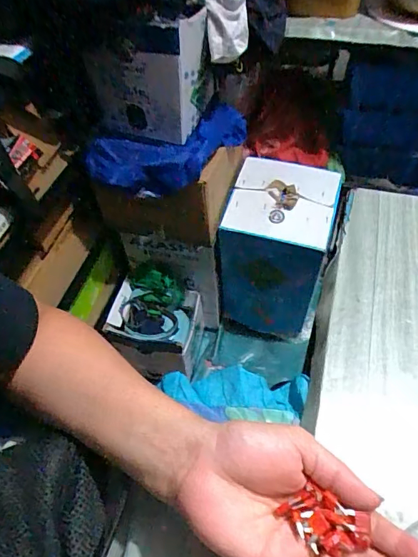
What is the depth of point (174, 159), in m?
0.862
